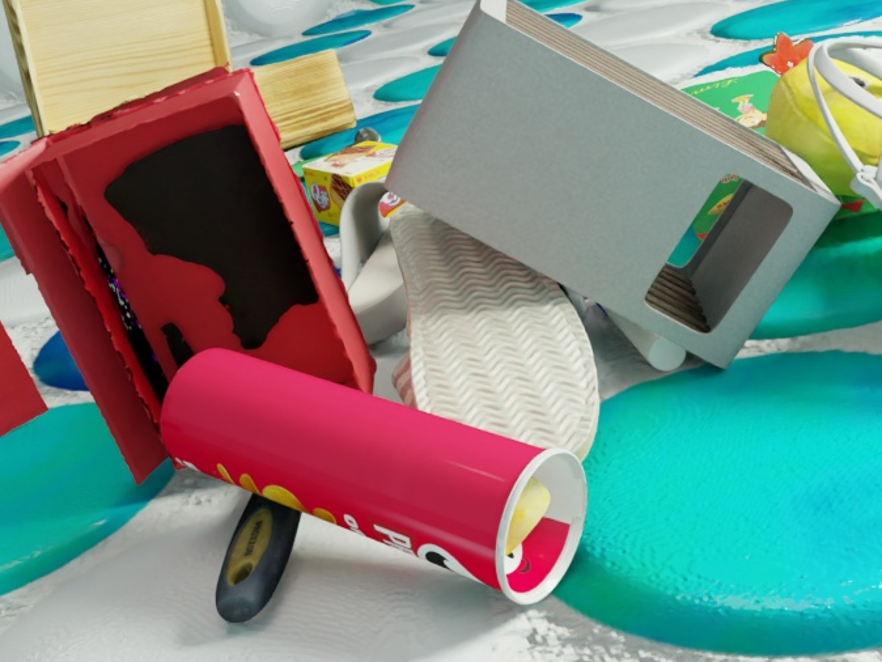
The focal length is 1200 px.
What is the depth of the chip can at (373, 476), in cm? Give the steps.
Edges: (164, 401), (580, 541)
Actual size across the line of sight ≈ 21.7 cm
Apparent size = √((580 - 164)² + (541 - 401)²) = 439 px
Depth = focal length × actual size / apparent size = 1200 × 21.7 / 439 = 59.3 cm
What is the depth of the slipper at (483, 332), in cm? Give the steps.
Edges: (402, 208), (584, 457)
Actual size across the line of sight ≈ 18.6 cm
Apparent size = √((584 - 402)² + (457 - 208)²) = 308 px
Depth = focal length × actual size / apparent size = 1200 × 18.6 / 308 = 72.5 cm
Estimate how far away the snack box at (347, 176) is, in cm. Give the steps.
Edges: (302, 182), (397, 146)
Actual size across the line of sight ≈ 9.9 cm
Apparent size = √((397 - 302)² + (182 - 146)²) = 102 px
Depth = focal length × actual size / apparent size = 1200 × 9.9 / 102 = 116.5 cm
